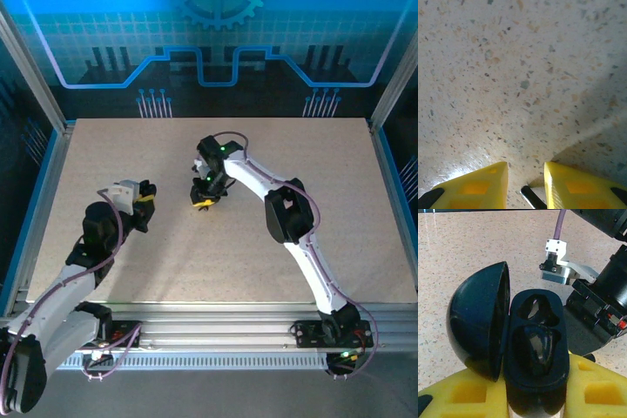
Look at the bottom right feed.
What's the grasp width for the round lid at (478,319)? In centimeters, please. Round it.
2
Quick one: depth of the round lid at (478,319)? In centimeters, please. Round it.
7
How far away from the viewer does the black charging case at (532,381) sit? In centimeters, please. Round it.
7
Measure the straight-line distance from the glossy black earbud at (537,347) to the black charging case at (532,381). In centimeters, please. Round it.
1
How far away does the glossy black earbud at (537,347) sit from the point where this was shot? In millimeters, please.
67
